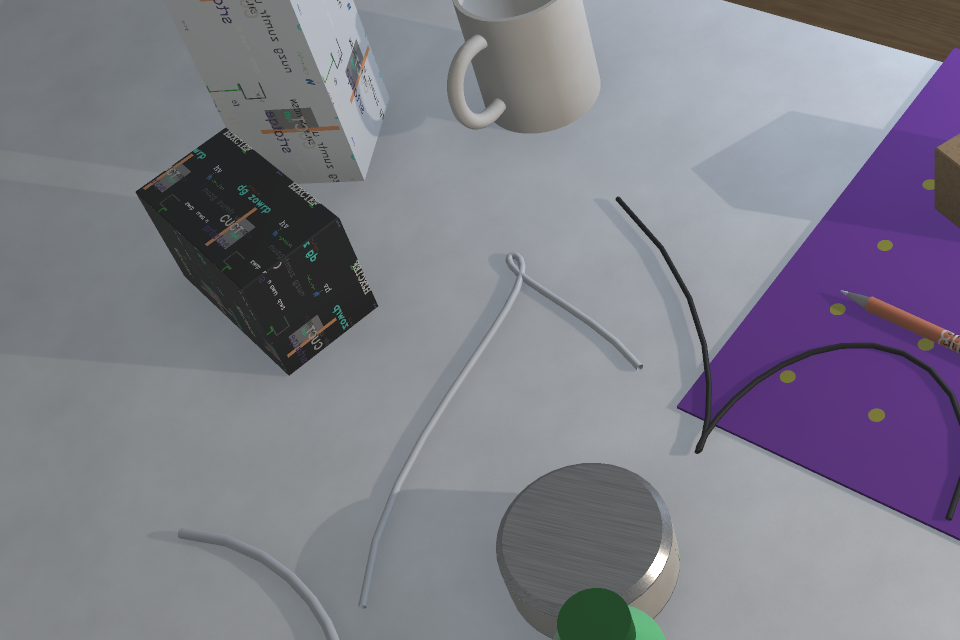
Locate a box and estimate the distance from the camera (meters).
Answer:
(259, 249), 0.809 meters

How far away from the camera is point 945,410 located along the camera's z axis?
2.396 ft

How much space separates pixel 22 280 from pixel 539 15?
37.8cm

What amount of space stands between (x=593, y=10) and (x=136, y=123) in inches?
12.94

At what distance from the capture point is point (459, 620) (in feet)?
2.367

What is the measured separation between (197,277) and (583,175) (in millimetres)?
242

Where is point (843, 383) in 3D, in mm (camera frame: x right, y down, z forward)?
(186, 33, 755)

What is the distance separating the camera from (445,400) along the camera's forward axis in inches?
31.74

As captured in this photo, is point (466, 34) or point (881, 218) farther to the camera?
point (466, 34)

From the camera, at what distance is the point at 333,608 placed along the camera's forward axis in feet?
2.437

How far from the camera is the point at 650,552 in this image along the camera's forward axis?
0.680 m

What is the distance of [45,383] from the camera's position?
2.928 ft

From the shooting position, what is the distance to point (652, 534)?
2.251 ft

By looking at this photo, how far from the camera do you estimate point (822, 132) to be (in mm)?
874

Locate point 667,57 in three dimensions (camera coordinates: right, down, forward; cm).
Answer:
(12.1, -16.9, 94.9)

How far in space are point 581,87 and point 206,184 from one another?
241 mm

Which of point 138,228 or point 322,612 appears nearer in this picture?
point 322,612

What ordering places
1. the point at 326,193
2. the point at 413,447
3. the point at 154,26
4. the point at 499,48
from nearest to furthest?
1. the point at 413,447
2. the point at 499,48
3. the point at 326,193
4. the point at 154,26
